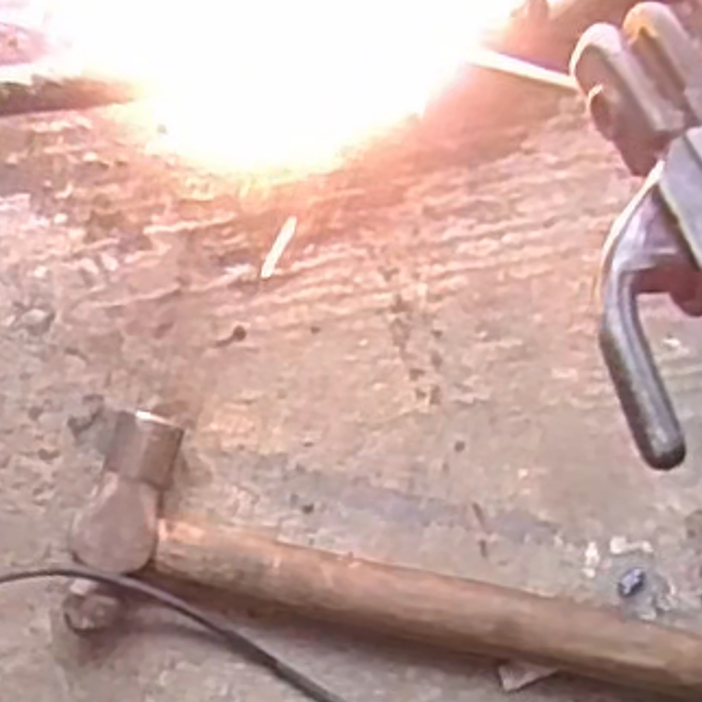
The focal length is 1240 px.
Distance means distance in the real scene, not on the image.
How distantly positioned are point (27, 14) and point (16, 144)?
0.189 ft

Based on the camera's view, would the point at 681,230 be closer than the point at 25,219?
Yes

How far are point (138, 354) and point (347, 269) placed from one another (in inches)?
3.77

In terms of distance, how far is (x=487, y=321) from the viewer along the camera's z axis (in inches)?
21.11

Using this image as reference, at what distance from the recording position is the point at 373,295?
1.739ft

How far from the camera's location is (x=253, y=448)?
0.515 meters

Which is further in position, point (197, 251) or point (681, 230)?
point (197, 251)

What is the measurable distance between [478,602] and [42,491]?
18.3 cm

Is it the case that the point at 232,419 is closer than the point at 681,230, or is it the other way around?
the point at 681,230

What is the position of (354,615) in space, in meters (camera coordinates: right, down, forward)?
(0.001, 0.107, 0.495)

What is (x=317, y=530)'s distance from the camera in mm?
516

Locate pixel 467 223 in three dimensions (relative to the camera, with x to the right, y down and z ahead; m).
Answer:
(0.050, -0.055, 0.540)

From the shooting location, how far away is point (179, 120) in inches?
20.83

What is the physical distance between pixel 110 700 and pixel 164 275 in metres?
0.175

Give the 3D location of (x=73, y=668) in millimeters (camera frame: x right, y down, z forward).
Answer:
(-112, 128, 492)

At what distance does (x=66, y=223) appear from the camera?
511mm

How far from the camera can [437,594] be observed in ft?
1.640

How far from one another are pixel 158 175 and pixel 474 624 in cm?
22.8

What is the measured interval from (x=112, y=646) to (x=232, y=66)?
25.0 centimetres

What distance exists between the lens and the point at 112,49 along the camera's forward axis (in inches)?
20.82

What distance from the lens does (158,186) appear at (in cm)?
52.1
